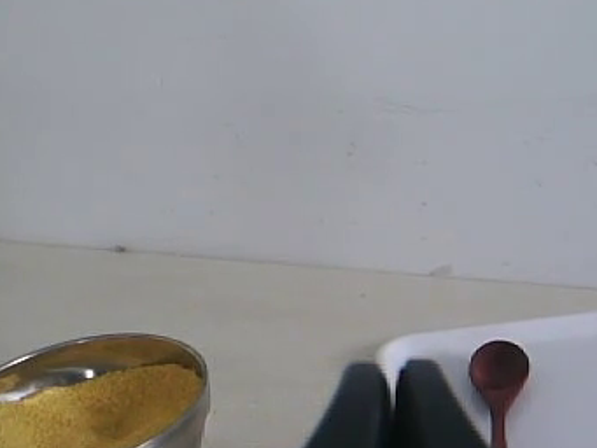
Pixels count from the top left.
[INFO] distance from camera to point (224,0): 72.2 centimeters.
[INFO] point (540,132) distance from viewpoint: 65.5 centimeters.
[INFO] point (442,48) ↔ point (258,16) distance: 15.8 centimeters.
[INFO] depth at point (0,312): 77.7 centimeters.
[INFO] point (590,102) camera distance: 62.8 centimeters.
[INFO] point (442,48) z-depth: 66.0 centimeters.
